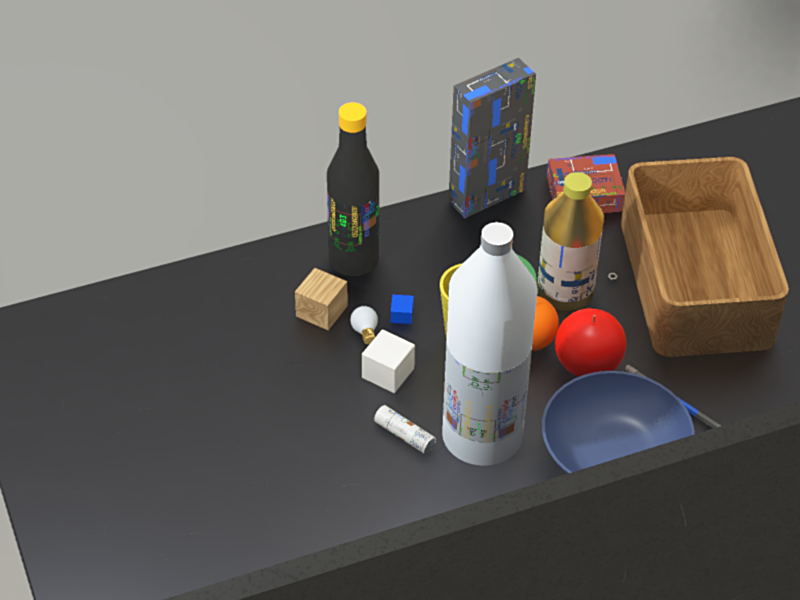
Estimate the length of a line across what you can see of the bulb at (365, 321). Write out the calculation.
Actual span: about 3.6 cm
Edges: (356, 309), (374, 334)
Span in pixels = sqrt((374 - 356)^2 + (334 - 309)^2) = 31 px
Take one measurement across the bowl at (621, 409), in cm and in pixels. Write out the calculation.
Actual span: about 15.2 cm
Edges: (543, 434), (673, 394)
Span in pixels = sqrt((673 - 543)^2 + (434 - 394)^2) = 136 px
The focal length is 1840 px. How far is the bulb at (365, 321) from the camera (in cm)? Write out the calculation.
Depth = focal length * actual span / span in pixels = 1840 * 3.6 / 31 = 213.7 cm
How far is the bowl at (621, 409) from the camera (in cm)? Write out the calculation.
Depth = focal length * actual span / span in pixels = 1840 * 15.2 / 136 = 205.6 cm
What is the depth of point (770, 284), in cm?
209.3
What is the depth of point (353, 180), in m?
2.06
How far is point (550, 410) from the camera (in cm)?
198.6
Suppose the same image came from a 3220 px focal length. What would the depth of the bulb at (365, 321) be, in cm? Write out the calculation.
Depth = focal length * actual span / span in pixels = 3220 * 3.6 / 31 = 373.9 cm
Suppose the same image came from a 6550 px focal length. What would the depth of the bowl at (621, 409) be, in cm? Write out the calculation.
Depth = focal length * actual span / span in pixels = 6550 * 15.2 / 136 = 732.1 cm
